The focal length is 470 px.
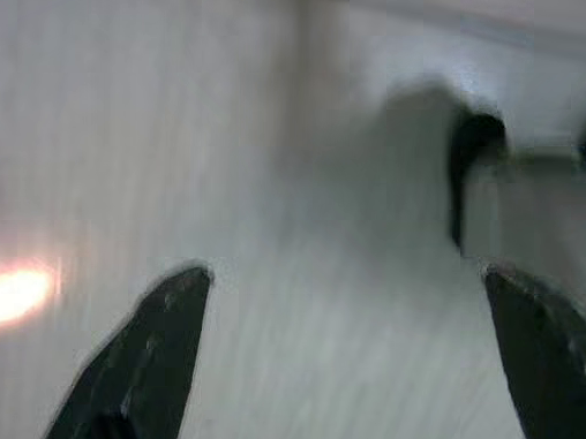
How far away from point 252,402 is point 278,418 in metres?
0.047

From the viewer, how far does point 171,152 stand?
0.608 meters

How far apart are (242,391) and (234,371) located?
0.037 meters

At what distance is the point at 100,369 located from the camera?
7.6cm

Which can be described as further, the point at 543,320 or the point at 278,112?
the point at 278,112

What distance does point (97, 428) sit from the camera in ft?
0.225

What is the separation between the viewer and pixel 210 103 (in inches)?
22.73

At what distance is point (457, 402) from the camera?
0.647m

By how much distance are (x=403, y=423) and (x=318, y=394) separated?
12.7 cm

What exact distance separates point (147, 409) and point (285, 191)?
0.521 meters

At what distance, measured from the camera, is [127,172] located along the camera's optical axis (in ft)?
2.064

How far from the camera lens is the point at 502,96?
513mm

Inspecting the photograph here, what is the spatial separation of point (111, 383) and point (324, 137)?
0.511 meters

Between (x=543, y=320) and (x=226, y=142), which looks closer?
(x=543, y=320)

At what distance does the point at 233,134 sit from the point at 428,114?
238 mm

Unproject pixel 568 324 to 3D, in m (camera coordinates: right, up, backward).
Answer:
(0.047, -0.018, -0.078)

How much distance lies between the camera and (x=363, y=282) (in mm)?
621

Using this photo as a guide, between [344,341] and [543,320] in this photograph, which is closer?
[543,320]

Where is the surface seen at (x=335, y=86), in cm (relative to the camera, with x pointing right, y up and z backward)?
(5.0, 15.8, -54.7)

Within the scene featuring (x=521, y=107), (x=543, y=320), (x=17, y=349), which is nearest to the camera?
(x=543, y=320)

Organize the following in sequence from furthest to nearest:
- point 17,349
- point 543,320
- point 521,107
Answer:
point 17,349, point 521,107, point 543,320

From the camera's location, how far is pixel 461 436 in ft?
2.171

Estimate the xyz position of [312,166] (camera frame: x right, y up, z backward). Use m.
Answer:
(0.024, 0.066, -0.577)
